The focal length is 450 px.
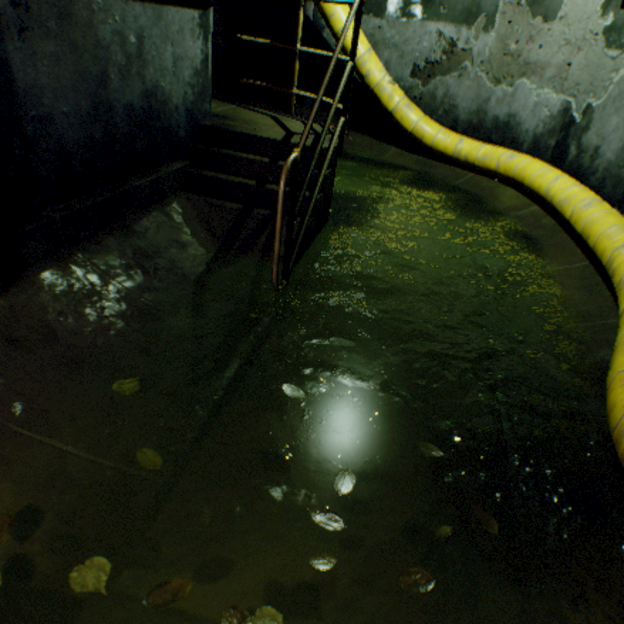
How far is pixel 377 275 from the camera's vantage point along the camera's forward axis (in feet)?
15.3

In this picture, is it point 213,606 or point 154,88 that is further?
point 154,88

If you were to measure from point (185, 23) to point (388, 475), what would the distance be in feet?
13.5

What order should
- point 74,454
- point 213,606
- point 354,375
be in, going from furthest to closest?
point 354,375, point 74,454, point 213,606

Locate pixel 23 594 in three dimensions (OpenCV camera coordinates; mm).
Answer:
(-1020, 1004, 1561)

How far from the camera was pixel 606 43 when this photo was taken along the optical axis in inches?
231

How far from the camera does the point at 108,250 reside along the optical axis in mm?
3351

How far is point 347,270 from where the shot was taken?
15.3ft

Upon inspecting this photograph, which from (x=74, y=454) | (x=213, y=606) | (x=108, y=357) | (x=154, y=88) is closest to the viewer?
(x=213, y=606)

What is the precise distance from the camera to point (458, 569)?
1.95 m

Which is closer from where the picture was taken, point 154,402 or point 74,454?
point 74,454

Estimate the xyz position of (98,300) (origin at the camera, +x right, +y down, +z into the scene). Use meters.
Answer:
(-1.35, -0.06, 2.99)

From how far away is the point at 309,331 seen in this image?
3572 mm

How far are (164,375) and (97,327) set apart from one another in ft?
1.74

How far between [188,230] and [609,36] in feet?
18.7

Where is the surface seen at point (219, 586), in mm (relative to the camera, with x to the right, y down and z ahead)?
(-379, 1129, 1779)

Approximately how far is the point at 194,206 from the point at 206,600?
3.44 metres

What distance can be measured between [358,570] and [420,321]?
2.41 meters

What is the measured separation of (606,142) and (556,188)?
74cm

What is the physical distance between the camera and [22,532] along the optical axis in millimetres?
1754

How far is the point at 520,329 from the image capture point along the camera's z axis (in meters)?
3.75

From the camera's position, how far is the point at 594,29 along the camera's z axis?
603cm

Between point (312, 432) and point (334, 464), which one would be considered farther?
point (312, 432)
